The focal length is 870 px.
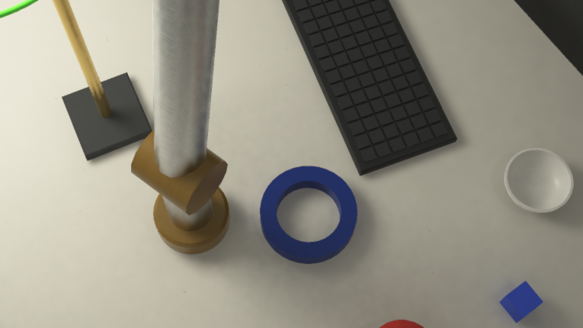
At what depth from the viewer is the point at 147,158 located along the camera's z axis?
865 mm

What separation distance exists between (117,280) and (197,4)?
0.467 meters

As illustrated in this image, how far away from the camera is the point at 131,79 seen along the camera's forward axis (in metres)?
1.113

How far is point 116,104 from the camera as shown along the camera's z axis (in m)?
1.083

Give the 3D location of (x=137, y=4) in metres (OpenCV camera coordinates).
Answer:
(-0.202, -0.209, 1.155)

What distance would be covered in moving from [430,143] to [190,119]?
397 millimetres

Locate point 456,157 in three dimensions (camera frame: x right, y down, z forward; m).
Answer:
(0.204, -0.008, 1.080)

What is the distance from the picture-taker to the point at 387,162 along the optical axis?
106.2 centimetres

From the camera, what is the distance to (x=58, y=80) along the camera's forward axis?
1.110 meters

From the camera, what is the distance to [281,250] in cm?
100.8

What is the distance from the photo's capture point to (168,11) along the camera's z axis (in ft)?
2.137

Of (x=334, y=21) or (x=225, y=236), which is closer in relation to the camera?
(x=225, y=236)

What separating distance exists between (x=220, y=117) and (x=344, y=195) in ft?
0.623

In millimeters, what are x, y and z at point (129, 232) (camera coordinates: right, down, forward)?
(-192, 81, 1036)

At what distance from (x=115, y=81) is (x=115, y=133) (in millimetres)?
71

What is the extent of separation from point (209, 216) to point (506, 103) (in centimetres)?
40.8

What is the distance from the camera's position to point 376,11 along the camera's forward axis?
3.733ft

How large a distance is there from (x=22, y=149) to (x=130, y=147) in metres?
0.131

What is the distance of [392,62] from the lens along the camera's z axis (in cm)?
111.2
